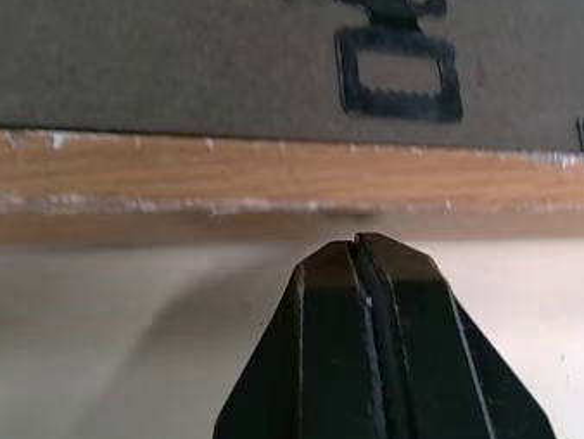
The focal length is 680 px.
Work out how far point (482, 180) is from the camera's viewpoint. Measure in centimetres. Leave out the unit.
10.3

Verify: point (254, 56) has smaller depth from the camera than point (349, 370). Write 1 for yes and 0 for no.
0

Depth to point (199, 251), please. Measure in centimetres. Leave out the unit.
11.0

the camera and point (451, 311) more than 4 centimeters apart? Write 1 for yes and 0 for no.
1

